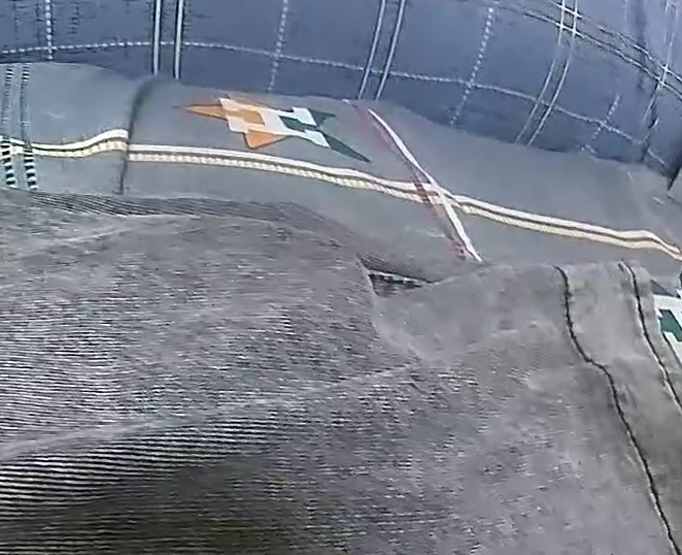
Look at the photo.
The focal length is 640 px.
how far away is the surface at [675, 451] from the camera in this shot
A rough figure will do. roughly 25 cm
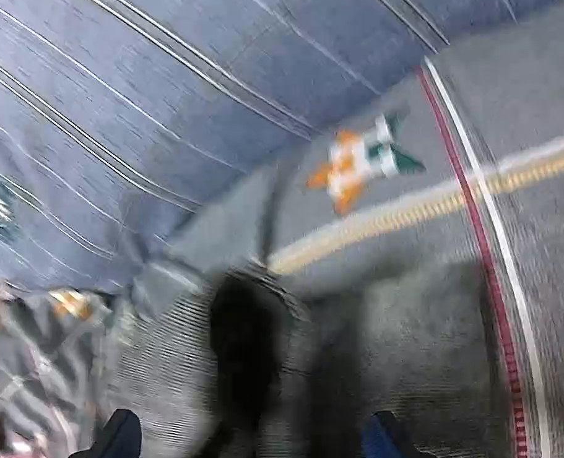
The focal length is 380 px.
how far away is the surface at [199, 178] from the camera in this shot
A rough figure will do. roughly 44 cm
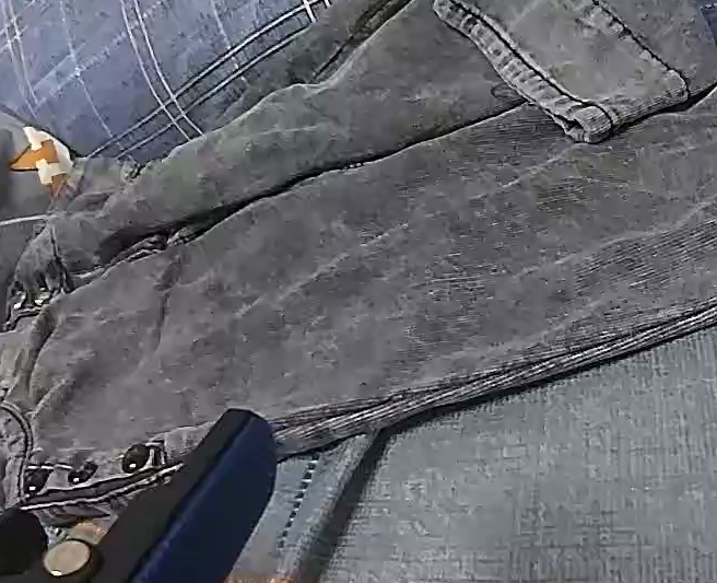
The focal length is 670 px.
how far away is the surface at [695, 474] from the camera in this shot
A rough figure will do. roughly 17 cm
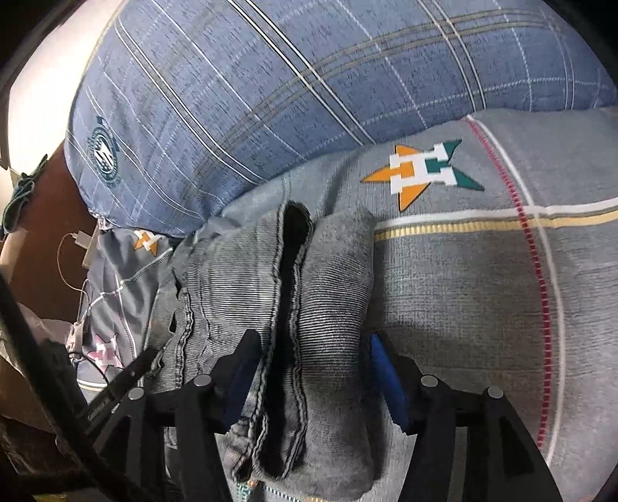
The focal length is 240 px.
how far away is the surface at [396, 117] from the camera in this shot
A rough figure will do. roughly 24 cm
